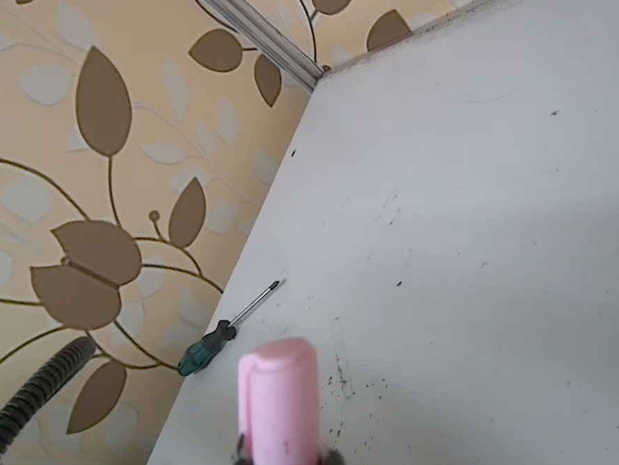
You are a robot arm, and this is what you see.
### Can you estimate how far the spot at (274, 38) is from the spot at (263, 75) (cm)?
6.4 centimetres

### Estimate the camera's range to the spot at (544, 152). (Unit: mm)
393 millimetres

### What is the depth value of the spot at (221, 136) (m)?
0.805 metres

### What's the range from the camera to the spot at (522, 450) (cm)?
30.3 centimetres

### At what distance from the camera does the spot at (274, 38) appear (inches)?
32.5 inches

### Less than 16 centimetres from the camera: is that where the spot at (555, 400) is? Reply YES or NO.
NO

